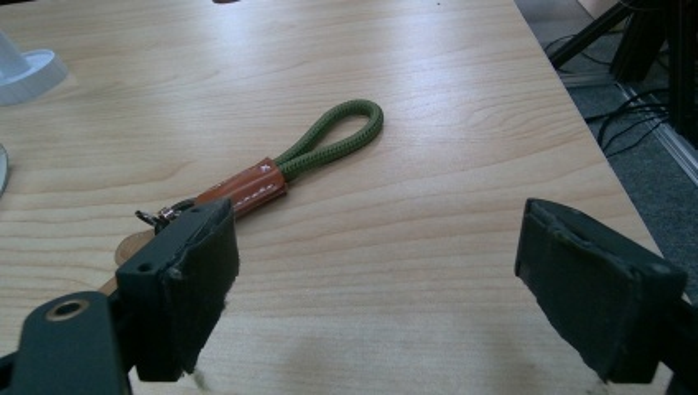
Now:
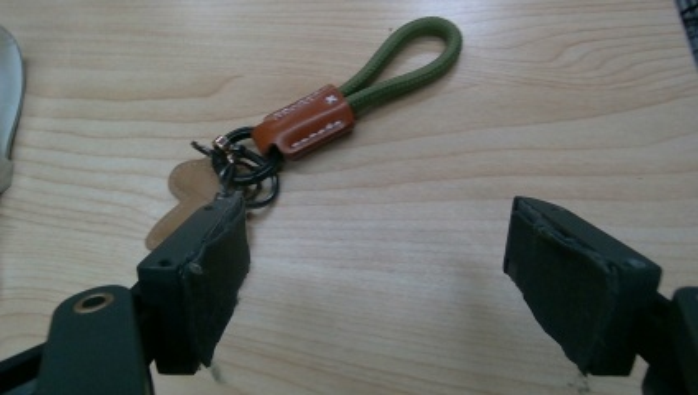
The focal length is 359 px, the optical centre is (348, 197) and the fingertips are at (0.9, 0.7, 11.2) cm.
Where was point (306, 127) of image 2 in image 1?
[241, 192]
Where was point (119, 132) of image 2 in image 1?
[80, 216]
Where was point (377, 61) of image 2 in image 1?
[309, 136]
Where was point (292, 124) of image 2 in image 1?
[228, 190]
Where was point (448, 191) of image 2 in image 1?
[373, 237]
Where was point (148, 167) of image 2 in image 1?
[100, 242]
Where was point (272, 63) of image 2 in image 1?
[223, 148]
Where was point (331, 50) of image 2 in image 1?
[274, 134]
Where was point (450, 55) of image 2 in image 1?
[372, 125]
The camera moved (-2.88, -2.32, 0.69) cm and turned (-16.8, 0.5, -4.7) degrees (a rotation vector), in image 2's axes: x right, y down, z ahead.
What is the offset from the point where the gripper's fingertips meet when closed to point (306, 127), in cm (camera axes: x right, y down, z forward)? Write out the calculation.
Match in image 1: (241, 192)
Lens distortion: small
Without the rotation = (241, 192) rotated by (16.8, -0.5, 4.7) degrees = (237, 73)
Disparity in x = 237 − 306 = -69 px
Pixels from centre = 237 − 348 = -111 px
Depth = (focal length × move right − pixels from centre × move ahead) / disparity = (359 × (-2.88) − (-111) × 0.69) / (-69) = (-1033.92 − (-76.59)) / (-69) = -957.33 / (-69) = 13.9 cm
Right of the camera = (x − centre x) × depth / focal length = (306 − 348) × 13.9 / 359 = -1.6 cm
Down from the camera = (y − centre y) × depth / focal length = (127 − 197) × 13.9 / 359 = -2.7 cm
From the fingertips = (right, down, depth) − fingertips = (-1.6, -2.7, 13.9) − (0.9, 0.7, 11.2) = (-2.5, -3.4, 2.7) cm
Is that point where the fingertips would close? no
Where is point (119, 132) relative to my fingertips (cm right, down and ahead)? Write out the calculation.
Match in image 1: (80, 216)
Lens distortion: small
Without the rotation = (80, 216) rotated by (16.8, -0.5, 4.7) degrees = (69, 85)
Disparity in x = 69 − 119 = -50 px
Pixels from centre = 69 − 348 = -279 px
Depth = (focal length × move right − pixels from centre × move ahead) / disparity = (359 × (-2.88) − (-279) × 0.69) / (-50) = (-1033.92 − (-192.51)) / (-50) = -841.41 / (-50) = 16.8 cm
Right of the camera = (x − centre x) × depth / focal length = (119 − 348) × 16.8 / 359 = -10.7 cm
Down from the camera = (y − centre y) × depth / focal length = (132 − 197) × 16.8 / 359 = -3.0 cm
From the fingertips = (right, down, depth) − fingertips = (-10.7, -3.0, 16.8) − (0.9, 0.7, 11.2) = (-11.6, -3.7, 5.6) cm
Is that point where the fingertips would close? no
